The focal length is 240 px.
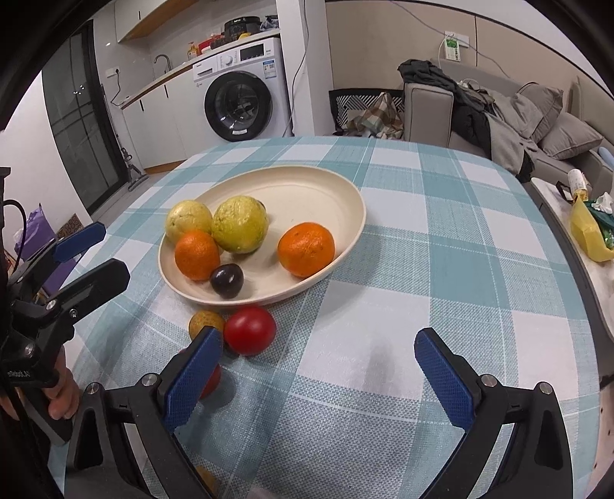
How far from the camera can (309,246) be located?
164 mm

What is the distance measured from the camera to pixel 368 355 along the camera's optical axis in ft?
0.455

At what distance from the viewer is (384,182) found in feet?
0.921

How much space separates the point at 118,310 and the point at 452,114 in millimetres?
1215

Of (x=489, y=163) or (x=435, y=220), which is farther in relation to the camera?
(x=489, y=163)

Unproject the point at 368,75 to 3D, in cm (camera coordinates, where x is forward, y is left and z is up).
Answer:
(134.3, -39.6, 145.2)

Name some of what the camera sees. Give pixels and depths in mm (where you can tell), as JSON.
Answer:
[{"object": "cream plate", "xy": [307, 184], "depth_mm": 268}, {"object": "brownish-yellow fruit", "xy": [205, 323]}, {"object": "small orange-yellow fruit", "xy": [207, 478]}, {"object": "red tomato", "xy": [250, 330], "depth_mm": 131}]

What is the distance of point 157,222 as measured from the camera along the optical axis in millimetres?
272

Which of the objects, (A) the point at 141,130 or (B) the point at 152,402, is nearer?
(B) the point at 152,402

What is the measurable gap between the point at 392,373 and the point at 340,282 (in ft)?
0.261

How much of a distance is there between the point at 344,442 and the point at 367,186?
265 mm

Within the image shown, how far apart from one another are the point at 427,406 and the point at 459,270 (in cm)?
11.8

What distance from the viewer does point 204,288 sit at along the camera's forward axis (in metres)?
0.182

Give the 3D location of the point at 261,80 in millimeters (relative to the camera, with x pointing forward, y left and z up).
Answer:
(1076, 338, 1114)

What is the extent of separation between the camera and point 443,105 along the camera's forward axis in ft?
2.382

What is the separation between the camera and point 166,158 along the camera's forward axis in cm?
174.5

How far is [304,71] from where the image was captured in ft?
3.376

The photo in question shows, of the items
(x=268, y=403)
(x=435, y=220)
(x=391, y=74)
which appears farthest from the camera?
(x=391, y=74)
